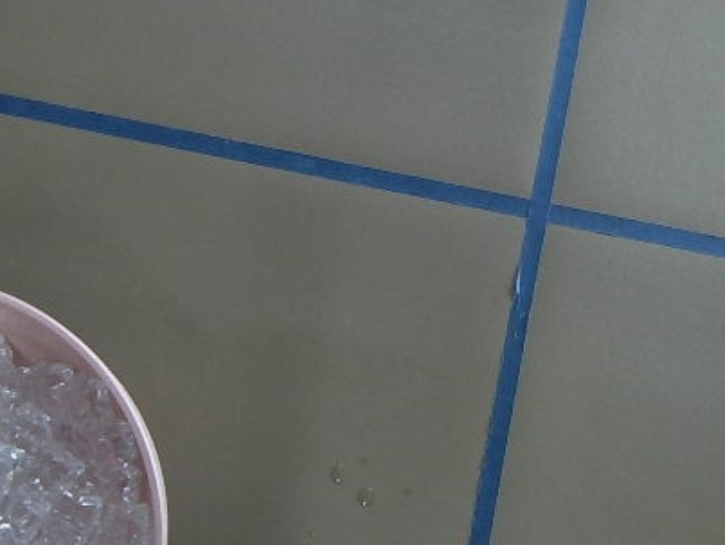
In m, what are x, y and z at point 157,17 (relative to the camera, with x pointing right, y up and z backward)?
(-0.106, 0.132, -0.434)

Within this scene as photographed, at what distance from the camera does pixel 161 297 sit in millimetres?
416

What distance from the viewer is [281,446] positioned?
1.339 feet

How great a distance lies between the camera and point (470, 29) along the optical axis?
43.6 cm

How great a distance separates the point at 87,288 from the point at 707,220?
31.8 cm

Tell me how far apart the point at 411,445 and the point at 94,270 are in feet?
0.590

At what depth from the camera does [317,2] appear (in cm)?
43.7

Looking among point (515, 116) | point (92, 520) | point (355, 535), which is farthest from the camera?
point (515, 116)

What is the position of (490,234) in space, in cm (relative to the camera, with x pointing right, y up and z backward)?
(6.5, 1.9, -42.3)

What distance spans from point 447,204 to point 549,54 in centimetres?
9.7

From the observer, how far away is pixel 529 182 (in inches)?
16.79

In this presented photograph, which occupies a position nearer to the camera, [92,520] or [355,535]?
[92,520]

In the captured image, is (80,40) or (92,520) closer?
(92,520)

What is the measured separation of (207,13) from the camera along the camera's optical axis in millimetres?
435

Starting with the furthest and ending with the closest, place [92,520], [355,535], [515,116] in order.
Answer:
[515,116] → [355,535] → [92,520]

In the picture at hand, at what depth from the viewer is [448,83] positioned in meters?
0.432

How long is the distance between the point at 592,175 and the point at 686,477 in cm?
16.0

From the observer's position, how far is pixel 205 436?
40.8 cm

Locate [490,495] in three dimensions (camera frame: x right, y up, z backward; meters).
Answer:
(0.063, -0.110, -0.407)

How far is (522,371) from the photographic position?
16.33 inches

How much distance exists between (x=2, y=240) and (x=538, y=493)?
0.295 m

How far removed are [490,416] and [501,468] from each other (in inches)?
1.03

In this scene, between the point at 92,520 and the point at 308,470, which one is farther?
the point at 308,470
